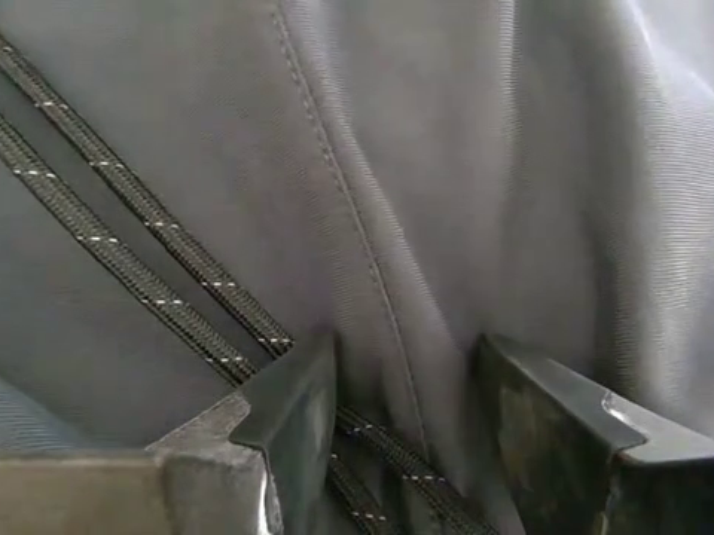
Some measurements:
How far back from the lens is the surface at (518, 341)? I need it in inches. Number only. 4.2
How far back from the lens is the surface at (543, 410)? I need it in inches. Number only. 2.9
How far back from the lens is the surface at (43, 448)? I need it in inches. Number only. 3.7
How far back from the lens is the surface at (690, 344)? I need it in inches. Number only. 4.0
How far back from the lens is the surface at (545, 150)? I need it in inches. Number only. 4.2
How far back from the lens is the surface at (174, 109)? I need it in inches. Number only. 4.2
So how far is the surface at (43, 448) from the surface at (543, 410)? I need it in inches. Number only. 3.7
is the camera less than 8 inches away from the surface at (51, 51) yes
